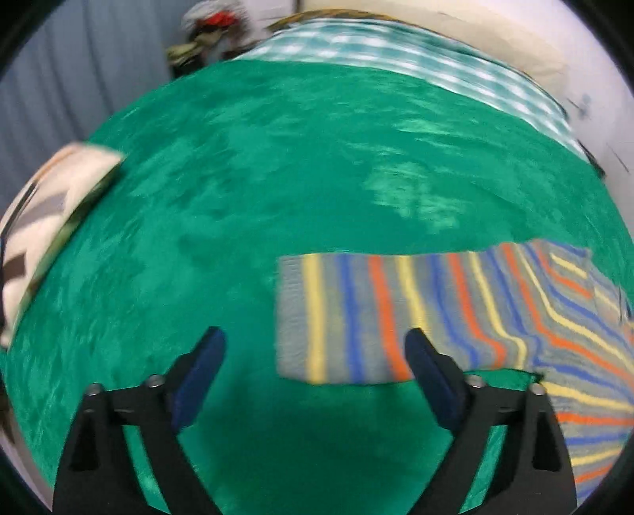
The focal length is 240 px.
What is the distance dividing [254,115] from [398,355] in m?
0.379

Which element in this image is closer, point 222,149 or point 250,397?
point 250,397

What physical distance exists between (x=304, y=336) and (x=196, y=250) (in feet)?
0.378

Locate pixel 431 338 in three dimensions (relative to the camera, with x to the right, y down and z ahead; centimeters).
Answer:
(8.0, 5.2, 14.4)

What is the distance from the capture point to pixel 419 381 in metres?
0.092

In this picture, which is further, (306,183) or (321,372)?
(306,183)

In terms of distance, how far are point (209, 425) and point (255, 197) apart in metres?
0.193

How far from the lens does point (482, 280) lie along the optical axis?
0.552 feet

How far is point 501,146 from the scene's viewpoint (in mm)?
323

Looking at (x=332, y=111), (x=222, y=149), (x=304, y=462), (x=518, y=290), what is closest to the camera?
(x=304, y=462)

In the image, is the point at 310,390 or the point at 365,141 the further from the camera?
the point at 365,141

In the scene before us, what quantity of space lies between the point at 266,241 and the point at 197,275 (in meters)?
0.061

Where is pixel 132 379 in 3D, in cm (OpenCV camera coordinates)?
(-13.0, 8.6, 12.6)

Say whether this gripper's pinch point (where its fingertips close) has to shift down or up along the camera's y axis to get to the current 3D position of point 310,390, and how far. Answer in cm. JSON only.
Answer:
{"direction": "down", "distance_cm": 4.2}

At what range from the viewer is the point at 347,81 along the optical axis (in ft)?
1.500

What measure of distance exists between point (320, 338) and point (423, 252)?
0.109 m

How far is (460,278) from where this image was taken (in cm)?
17.0

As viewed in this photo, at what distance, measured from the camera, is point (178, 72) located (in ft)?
3.412

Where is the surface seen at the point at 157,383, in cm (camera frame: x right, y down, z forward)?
(-5.4, 4.2, 6.5)

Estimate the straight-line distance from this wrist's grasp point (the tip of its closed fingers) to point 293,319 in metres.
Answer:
0.022

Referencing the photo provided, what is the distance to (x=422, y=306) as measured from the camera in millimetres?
157

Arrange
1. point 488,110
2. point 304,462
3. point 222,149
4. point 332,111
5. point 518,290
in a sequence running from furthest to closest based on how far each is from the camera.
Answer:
point 488,110 → point 332,111 → point 222,149 → point 518,290 → point 304,462

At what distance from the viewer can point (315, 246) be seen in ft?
0.615

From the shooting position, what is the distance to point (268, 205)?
21.3 centimetres

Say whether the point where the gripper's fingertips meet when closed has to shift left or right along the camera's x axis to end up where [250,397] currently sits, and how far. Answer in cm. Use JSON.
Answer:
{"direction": "left", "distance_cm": 3.7}

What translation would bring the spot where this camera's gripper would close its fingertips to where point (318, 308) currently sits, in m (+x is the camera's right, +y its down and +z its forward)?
(0.004, -0.005, 0.023)

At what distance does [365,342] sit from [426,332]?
0.044m
